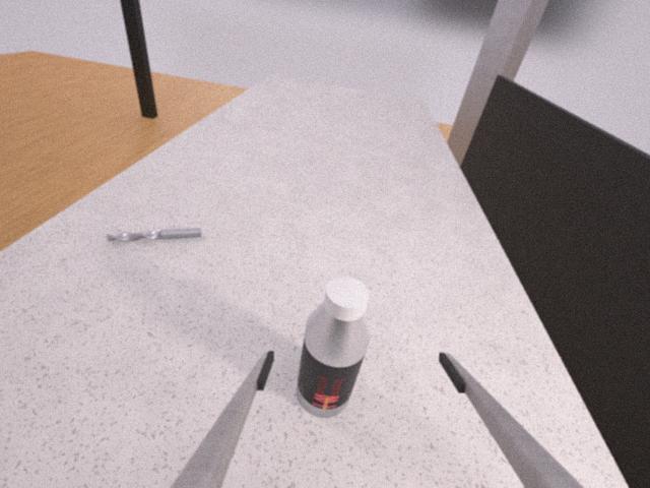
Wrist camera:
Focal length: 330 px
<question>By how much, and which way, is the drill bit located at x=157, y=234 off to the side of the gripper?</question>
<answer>Something like 24.1 centimeters to the left.</answer>
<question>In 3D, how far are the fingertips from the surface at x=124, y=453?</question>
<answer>The gap is 21.9 centimeters.</answer>
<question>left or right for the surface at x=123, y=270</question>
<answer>Easy: left.</answer>
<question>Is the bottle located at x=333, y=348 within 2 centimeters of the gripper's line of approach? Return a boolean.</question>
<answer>false</answer>
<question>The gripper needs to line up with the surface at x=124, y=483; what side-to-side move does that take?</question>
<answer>Close to 15.4 centimeters to the left.</answer>
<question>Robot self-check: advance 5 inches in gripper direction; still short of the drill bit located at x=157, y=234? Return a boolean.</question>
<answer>true</answer>
